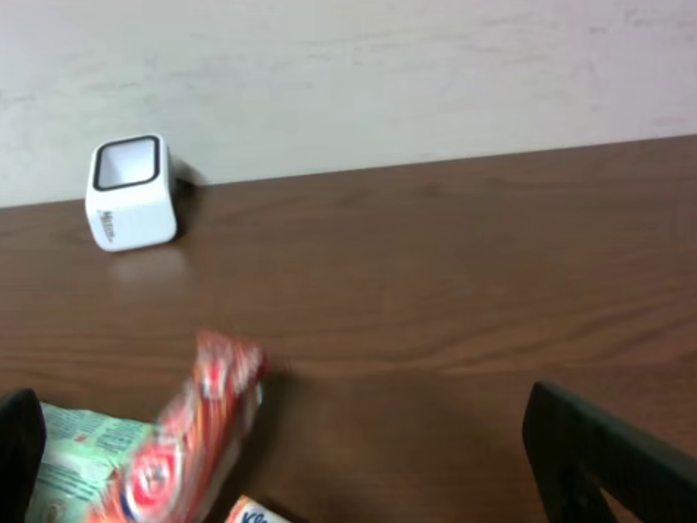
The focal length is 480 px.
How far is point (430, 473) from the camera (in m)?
0.25
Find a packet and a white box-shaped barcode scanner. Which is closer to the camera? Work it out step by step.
Packet: pixel (163, 487), depth ≈ 22.6 cm
White box-shaped barcode scanner: pixel (128, 199), depth ≈ 47.3 cm
Comparison: 22.6 < 47.3
Answer: packet
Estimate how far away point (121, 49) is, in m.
0.54
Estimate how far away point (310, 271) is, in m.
0.42
